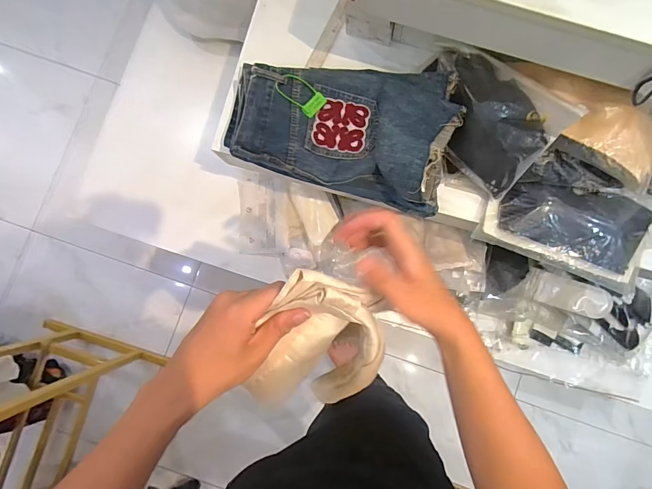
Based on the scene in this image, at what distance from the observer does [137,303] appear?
1359mm

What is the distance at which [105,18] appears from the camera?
4.885ft

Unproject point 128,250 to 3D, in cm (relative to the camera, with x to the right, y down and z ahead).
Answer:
(-67.6, 2.2, 139.4)

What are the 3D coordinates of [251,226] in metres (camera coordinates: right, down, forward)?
(-0.197, -0.048, 1.051)

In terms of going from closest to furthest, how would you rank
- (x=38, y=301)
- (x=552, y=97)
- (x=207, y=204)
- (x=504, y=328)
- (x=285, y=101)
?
1. (x=552, y=97)
2. (x=285, y=101)
3. (x=504, y=328)
4. (x=207, y=204)
5. (x=38, y=301)

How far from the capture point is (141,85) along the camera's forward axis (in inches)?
44.43

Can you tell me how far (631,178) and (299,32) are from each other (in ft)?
2.267

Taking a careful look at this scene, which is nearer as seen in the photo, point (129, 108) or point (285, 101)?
point (285, 101)

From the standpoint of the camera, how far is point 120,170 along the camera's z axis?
1100 millimetres

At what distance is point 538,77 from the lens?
0.629 meters

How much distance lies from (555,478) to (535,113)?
0.520 m

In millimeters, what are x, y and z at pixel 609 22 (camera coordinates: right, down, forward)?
(373, -291, 459)

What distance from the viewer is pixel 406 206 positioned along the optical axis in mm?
691

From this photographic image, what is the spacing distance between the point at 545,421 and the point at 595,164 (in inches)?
41.36

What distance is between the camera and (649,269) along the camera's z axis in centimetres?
82.4

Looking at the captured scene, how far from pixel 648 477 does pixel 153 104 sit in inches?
78.72

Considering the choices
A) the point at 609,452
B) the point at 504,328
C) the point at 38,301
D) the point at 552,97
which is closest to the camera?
the point at 552,97

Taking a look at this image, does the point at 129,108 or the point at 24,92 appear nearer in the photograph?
the point at 129,108

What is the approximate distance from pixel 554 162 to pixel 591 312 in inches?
18.88

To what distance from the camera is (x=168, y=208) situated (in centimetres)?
110.1

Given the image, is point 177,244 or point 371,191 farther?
point 177,244

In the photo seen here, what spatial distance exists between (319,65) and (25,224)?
1.356 metres

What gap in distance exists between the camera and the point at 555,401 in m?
1.245
